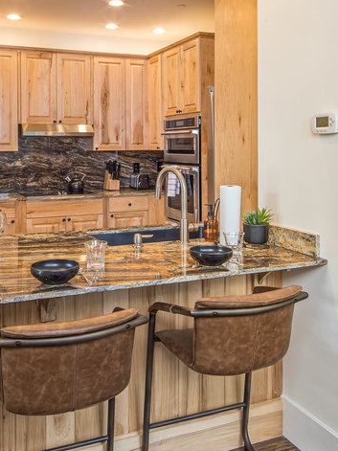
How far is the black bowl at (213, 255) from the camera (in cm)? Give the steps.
Endpoints: (189, 252), (232, 253)
Physical size ≈ 18.1 cm
Size in the image = √((232 - 189)² + (253 - 252)²) = 43 px
Focal length ≈ 570 px
Depth = focal length × physical size / size in the image = 570 × 18.1 / 43 = 239.9 cm
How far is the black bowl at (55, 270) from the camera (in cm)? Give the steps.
Endpoints: (30, 269), (80, 269)
Physical size ≈ 17.8 cm
Size in the image = 80 - 30 = 50 px
Depth = focal length × physical size / size in the image = 570 × 17.8 / 50 = 202.9 cm
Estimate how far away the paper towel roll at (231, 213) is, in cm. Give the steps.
Endpoints: (230, 185), (230, 235)
Physical size ≈ 24.6 cm
Size in the image = 235 - 185 = 50 px
Depth = focal length × physical size / size in the image = 570 × 24.6 / 50 = 280.4 cm
